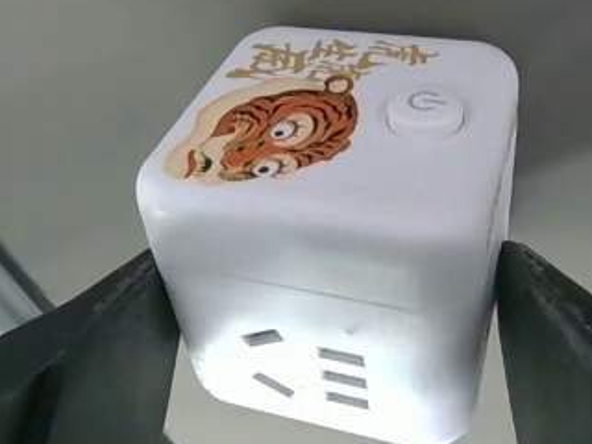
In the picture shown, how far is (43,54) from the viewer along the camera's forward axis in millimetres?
178

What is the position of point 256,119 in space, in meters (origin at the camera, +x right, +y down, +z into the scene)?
(-0.007, -0.017, 0.121)

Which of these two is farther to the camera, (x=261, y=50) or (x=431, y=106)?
(x=261, y=50)

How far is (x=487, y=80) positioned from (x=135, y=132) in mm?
98

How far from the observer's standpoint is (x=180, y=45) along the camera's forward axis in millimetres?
164

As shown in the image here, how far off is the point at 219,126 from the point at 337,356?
43mm

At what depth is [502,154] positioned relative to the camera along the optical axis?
0.368 feet

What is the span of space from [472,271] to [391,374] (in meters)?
0.026

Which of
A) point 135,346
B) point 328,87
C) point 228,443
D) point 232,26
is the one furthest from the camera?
point 228,443

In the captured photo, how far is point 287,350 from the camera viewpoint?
0.125 m

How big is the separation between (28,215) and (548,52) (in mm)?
163

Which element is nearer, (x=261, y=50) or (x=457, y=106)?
(x=457, y=106)

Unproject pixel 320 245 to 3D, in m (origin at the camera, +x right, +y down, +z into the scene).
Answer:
(0.004, 0.003, 0.105)

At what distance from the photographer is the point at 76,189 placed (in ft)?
0.694

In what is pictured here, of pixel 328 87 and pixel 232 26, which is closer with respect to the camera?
pixel 328 87

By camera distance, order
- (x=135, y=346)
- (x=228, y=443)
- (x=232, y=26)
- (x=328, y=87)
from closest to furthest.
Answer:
(x=135, y=346) → (x=328, y=87) → (x=232, y=26) → (x=228, y=443)

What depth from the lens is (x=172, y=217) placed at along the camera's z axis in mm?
112

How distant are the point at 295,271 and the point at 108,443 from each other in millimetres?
35

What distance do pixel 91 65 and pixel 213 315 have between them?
0.271 feet

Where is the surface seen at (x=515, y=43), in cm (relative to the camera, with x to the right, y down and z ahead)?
(4.3, -3.5, 13.8)

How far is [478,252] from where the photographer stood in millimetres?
102

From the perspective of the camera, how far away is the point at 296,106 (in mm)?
123

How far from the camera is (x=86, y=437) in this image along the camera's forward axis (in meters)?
0.085
